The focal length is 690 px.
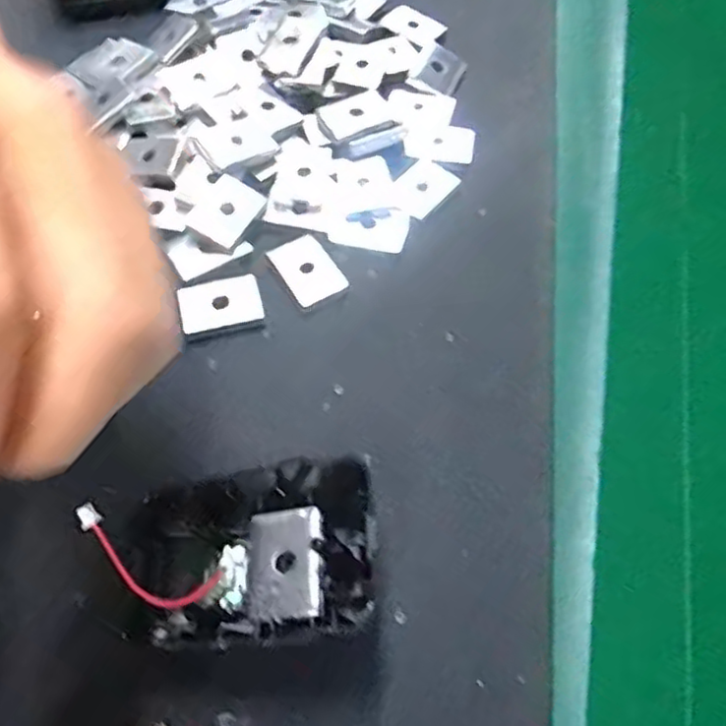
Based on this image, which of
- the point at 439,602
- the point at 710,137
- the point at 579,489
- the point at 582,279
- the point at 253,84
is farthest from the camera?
the point at 710,137

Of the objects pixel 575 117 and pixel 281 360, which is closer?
pixel 281 360

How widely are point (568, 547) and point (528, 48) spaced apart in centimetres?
24.0

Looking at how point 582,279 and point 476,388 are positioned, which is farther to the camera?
point 582,279

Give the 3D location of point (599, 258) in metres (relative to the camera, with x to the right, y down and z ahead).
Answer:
(0.091, -0.040, 0.264)

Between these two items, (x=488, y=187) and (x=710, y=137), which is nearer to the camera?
(x=488, y=187)

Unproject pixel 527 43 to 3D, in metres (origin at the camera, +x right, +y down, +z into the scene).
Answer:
(0.079, -0.154, 0.331)

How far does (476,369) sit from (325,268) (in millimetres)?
66

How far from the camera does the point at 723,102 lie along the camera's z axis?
602 millimetres

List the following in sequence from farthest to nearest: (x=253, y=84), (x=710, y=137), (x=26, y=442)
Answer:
(x=710, y=137), (x=253, y=84), (x=26, y=442)

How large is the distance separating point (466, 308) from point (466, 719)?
133 mm

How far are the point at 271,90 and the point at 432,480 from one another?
18.0 cm

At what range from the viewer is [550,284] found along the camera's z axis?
25.5 cm

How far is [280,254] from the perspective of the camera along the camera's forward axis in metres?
0.254

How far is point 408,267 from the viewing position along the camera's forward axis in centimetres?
25.9

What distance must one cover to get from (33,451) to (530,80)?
0.915 feet

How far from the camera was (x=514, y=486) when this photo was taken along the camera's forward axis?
21.7 centimetres

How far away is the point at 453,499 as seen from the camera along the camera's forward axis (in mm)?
215

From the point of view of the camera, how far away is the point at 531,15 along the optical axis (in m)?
0.340

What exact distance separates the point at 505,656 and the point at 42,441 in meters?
0.134

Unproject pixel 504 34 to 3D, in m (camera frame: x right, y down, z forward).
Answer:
(0.069, -0.159, 0.334)

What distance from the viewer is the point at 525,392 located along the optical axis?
0.233 meters

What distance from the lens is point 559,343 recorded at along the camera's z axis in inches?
9.58
